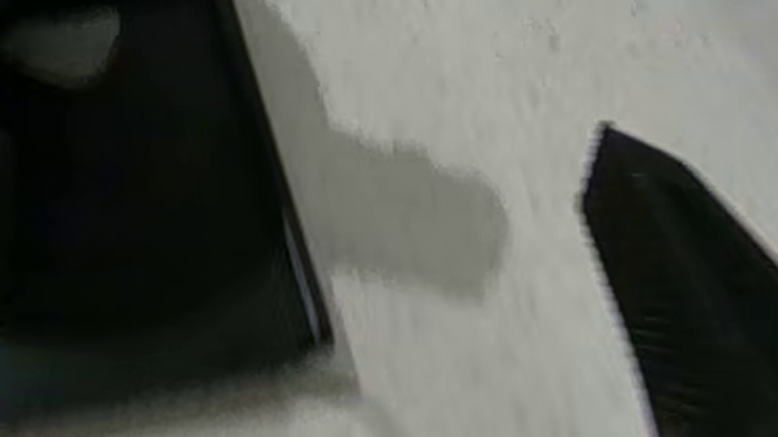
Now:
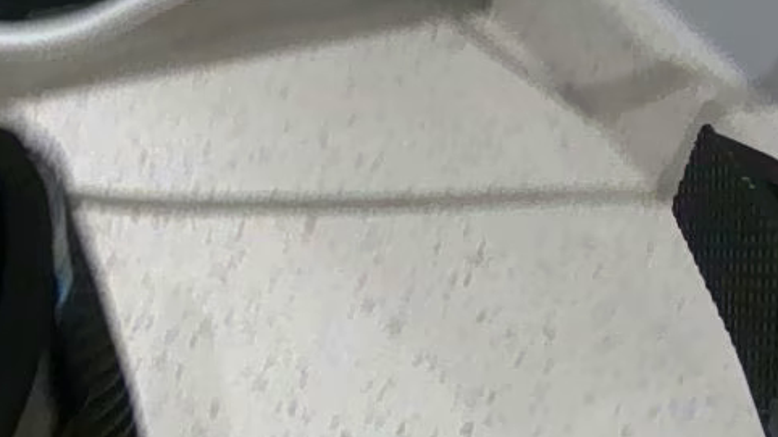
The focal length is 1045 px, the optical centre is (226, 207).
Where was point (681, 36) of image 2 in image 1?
out of view
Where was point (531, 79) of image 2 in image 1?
out of view
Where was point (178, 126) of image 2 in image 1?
out of view
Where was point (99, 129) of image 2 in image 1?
out of view
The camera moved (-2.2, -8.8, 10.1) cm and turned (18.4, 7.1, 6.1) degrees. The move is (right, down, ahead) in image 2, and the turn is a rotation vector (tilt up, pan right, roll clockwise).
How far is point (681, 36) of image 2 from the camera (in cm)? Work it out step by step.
Same point in image 1: out of view, so can't triangulate
Depth: about 37.1 cm
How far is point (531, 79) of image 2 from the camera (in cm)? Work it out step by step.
Same point in image 1: out of view, so can't triangulate
Depth: about 41.4 cm
